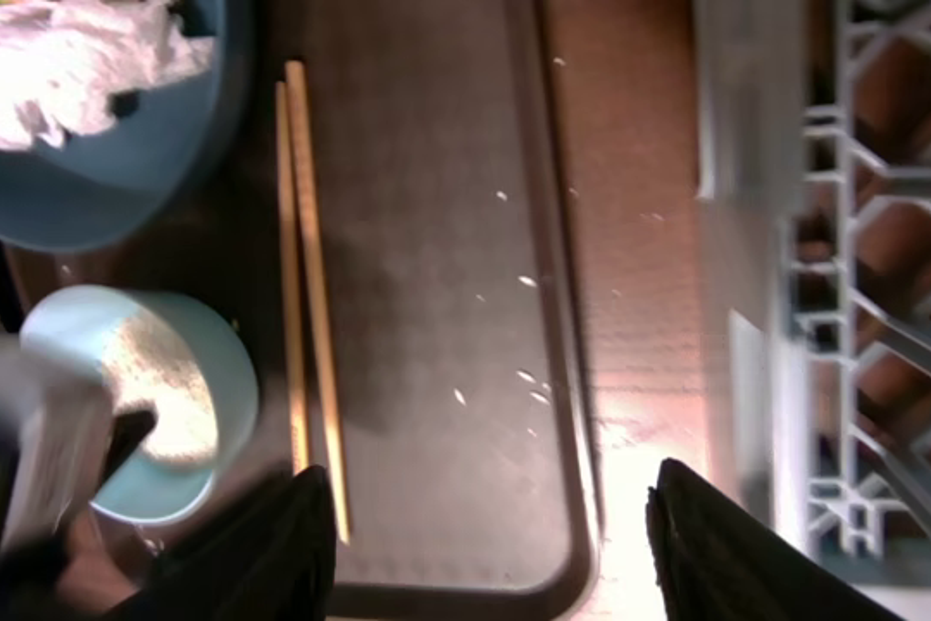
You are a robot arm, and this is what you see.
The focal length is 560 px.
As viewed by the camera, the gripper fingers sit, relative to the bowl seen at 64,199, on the right.
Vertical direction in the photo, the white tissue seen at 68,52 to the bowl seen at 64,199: down.
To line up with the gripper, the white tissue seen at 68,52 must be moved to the right in this image.
